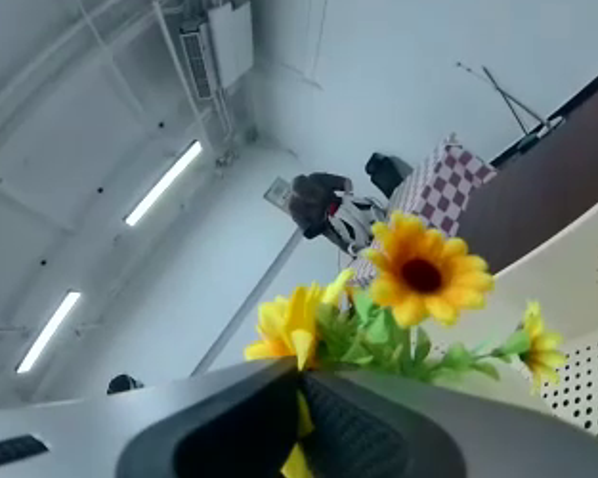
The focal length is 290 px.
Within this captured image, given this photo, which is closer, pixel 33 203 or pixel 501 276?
pixel 501 276

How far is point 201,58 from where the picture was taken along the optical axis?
2.20 metres

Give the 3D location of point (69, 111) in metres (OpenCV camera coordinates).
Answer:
(-2.004, -1.065, 1.959)

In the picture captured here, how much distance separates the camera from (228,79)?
2691 millimetres

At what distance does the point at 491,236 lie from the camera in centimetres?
56.6

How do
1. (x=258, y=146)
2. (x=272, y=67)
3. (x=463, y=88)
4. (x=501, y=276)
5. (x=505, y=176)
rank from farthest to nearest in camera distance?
(x=258, y=146) → (x=272, y=67) → (x=463, y=88) → (x=505, y=176) → (x=501, y=276)

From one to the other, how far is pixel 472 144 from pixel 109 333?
5.08 m

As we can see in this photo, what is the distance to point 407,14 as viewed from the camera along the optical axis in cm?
165.5

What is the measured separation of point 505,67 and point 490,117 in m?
0.48

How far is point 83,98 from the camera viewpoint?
1995 millimetres

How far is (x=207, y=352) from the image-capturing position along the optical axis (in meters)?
3.81

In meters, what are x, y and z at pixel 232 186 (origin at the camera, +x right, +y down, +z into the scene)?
(-1.028, -0.799, 4.291)

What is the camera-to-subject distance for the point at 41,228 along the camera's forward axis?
2.37 metres

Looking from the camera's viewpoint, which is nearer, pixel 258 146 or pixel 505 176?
pixel 505 176

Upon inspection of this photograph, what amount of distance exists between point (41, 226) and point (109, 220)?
883mm

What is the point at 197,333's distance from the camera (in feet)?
12.62

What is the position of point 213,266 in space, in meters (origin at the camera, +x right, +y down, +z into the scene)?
(-1.227, 0.407, 4.035)

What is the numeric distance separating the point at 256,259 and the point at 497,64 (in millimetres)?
3577

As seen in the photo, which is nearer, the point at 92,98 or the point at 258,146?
the point at 92,98

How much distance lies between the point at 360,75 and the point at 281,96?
126.2 cm

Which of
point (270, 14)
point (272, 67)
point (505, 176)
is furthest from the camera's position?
point (272, 67)

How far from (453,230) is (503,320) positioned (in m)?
1.23

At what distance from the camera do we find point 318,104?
3.13 metres
